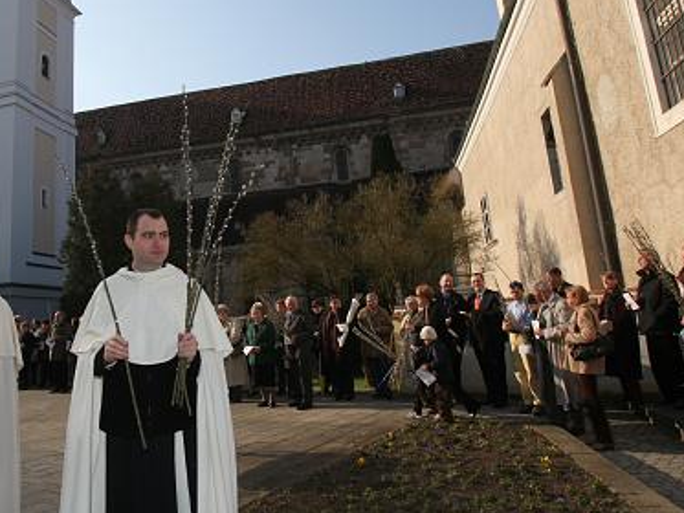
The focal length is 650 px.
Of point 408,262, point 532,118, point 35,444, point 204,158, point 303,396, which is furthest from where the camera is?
point 204,158

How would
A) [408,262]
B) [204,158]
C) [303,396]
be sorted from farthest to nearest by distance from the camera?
1. [204,158]
2. [408,262]
3. [303,396]

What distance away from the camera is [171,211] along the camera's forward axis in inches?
1328

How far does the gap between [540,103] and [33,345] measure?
1420cm

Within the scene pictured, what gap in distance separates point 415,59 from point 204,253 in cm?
4012

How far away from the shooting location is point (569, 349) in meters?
7.86

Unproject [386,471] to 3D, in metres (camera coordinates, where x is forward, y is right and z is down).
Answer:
(6.27, 0.35, 1.93)

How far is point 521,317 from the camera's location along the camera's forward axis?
9895 millimetres

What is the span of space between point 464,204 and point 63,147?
866 inches

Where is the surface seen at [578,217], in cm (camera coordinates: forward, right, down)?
(1166, 384, -71)

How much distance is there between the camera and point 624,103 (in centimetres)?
1016

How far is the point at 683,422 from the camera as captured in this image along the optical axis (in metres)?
8.05

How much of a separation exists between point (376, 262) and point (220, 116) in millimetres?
23306

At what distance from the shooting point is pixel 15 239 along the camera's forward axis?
29514mm

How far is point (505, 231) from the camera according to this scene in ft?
61.4

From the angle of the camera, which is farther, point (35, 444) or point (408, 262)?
point (408, 262)

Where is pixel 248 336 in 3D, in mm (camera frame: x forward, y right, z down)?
(13493, -1980, 1621)

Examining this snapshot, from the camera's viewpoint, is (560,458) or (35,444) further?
(35,444)

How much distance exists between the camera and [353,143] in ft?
125

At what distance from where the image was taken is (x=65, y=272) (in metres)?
33.4

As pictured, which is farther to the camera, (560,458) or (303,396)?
(303,396)

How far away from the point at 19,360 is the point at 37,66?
105ft

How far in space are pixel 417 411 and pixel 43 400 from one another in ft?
29.0
